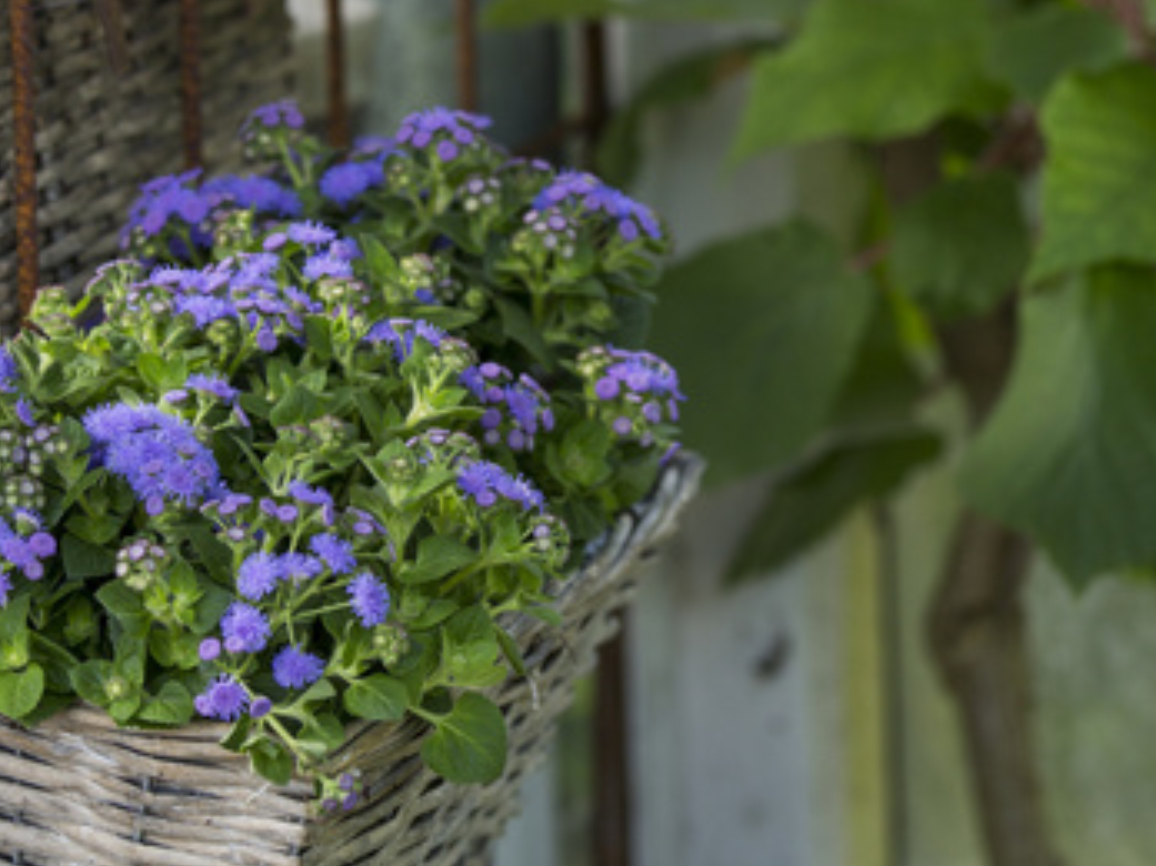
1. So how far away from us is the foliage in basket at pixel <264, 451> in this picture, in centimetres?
127.8 cm.
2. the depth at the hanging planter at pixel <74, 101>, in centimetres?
Somewhere near 147.3 cm.
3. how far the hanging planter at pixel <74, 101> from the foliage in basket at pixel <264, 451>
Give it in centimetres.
Around 24.6 cm, point to point.
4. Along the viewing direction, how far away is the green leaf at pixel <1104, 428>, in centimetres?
Maybe 174.8 cm.
